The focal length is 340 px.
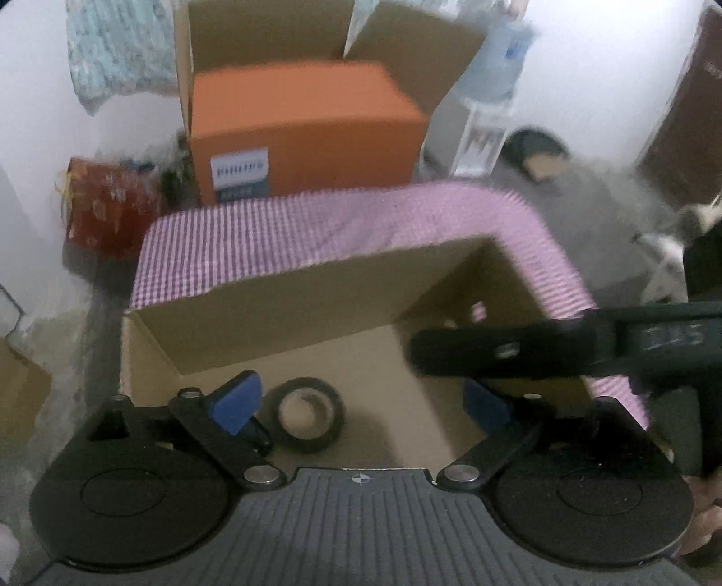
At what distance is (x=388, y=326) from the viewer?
1.122 feet

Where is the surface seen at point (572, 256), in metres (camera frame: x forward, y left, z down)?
(1.222, -0.885, -0.169)

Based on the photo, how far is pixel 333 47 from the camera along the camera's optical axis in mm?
709

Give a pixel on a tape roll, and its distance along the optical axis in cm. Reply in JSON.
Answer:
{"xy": [309, 415], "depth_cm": 27.0}

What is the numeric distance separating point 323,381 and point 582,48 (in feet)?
6.57

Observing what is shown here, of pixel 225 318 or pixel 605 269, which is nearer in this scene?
pixel 225 318

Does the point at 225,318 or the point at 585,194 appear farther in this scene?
the point at 585,194

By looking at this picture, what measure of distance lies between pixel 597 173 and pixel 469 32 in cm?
197.8

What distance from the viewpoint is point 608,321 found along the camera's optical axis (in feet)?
0.27

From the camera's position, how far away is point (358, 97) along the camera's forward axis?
0.54 metres

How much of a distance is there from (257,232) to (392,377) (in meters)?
0.24

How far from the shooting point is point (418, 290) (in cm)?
31.2

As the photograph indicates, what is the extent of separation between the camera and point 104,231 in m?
0.66

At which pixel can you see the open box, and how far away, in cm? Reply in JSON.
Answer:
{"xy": [289, 311], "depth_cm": 26.7}

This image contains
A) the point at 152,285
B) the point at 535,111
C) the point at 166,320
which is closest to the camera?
the point at 166,320

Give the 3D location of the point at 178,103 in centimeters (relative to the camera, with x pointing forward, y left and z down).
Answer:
(92.1, 64.7, -67.8)

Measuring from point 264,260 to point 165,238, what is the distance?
14.3cm

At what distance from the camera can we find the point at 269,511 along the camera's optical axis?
4.9 centimetres

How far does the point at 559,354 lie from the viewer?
91 mm
